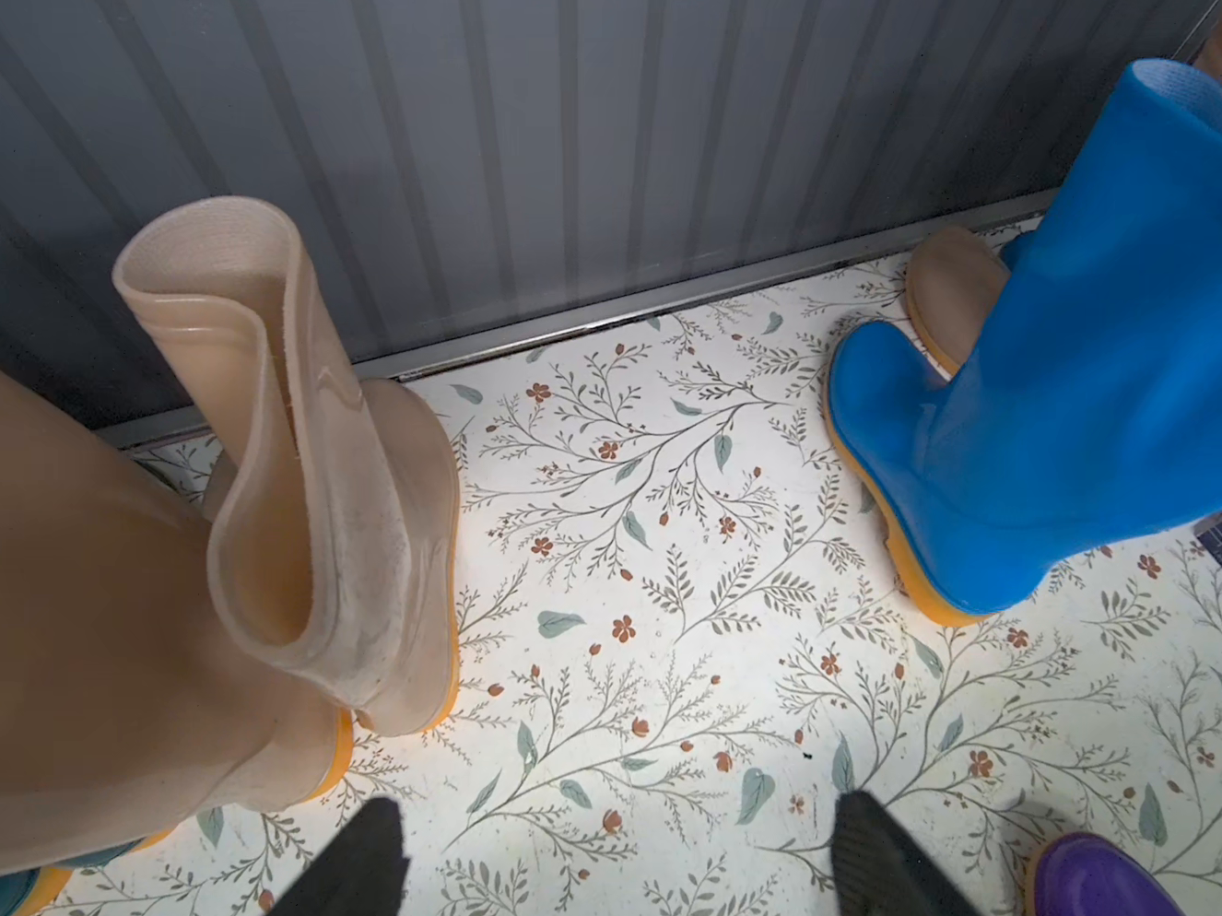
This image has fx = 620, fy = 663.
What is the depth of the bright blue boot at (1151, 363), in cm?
26.2
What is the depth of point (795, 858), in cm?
37.1
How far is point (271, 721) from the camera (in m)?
0.30
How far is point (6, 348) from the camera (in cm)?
41.8
